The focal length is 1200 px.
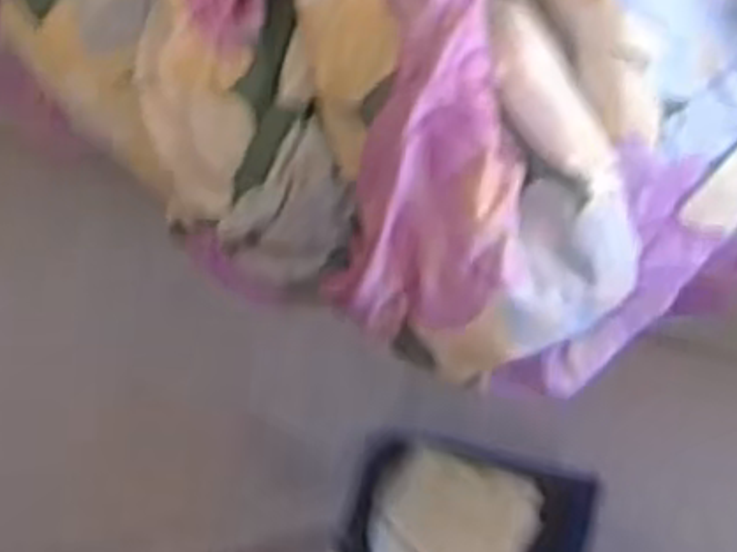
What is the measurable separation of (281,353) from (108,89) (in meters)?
0.55

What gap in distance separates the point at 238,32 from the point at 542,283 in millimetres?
290

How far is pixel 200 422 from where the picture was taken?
55.49 inches

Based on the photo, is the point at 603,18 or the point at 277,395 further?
the point at 277,395

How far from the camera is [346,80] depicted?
0.80m

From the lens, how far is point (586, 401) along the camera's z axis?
4.639 ft

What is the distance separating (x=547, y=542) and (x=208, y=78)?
604 mm

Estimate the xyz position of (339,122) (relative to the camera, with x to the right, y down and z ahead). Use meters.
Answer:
(-0.019, -0.101, 0.798)

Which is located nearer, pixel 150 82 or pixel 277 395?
pixel 150 82

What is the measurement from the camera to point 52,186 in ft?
4.76

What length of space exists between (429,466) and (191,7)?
1.899 ft

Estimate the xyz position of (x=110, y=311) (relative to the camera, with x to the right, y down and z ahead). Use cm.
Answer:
(-31.5, 4.3, 145.2)

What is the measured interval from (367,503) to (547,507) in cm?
18.1

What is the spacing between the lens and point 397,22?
0.78 metres

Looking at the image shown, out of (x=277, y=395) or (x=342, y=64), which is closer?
(x=342, y=64)

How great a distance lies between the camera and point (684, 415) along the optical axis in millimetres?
1402

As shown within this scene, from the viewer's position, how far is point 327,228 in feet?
2.65

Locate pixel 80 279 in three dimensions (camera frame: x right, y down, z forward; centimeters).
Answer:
(-35.3, 0.4, 145.5)

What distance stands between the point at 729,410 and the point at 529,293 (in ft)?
2.44

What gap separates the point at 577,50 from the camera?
0.82 meters

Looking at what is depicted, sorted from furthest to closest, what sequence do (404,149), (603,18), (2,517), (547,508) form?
(2,517) > (547,508) > (603,18) > (404,149)

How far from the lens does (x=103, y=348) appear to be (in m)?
1.45

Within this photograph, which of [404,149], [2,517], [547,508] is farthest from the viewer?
[2,517]
